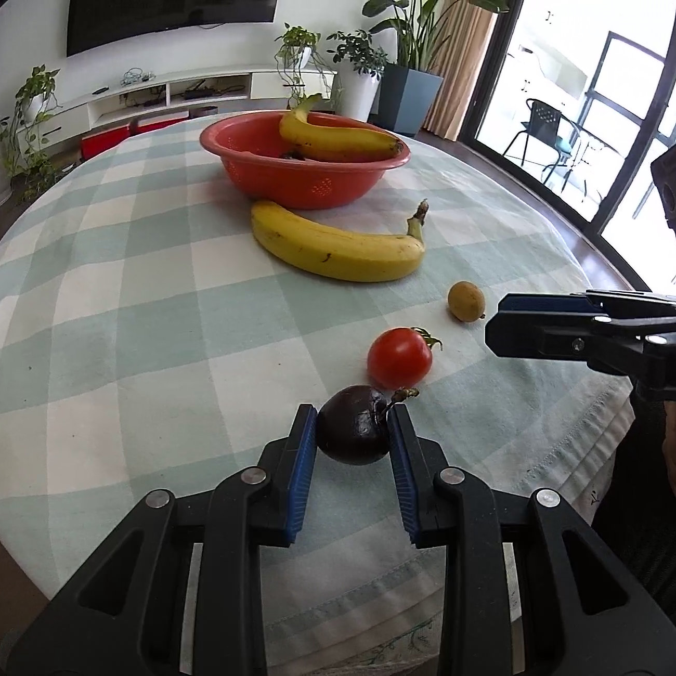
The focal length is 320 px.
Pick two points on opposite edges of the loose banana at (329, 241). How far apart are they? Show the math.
True size: about 12.2 cm
Endpoints: (257, 241), (424, 241)
Apparent size = 424 - 257 = 167 px
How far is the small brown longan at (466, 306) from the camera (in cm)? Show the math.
True size: about 2.8 cm
Endpoints: (466, 281), (466, 323)
Apparent size = 323 - 281 = 42 px
Depth = focal length * true size / apparent size = 320 * 2.8 / 42 = 21.3 cm
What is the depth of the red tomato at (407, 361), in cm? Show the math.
True size: about 3.2 cm
Endpoints: (372, 344), (428, 372)
Apparent size = sqrt((428 - 372)^2 + (372 - 344)^2) = 63 px
Depth = focal length * true size / apparent size = 320 * 3.2 / 63 = 16.3 cm
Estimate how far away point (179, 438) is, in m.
0.130
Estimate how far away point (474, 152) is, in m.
2.260
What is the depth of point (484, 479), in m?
0.139
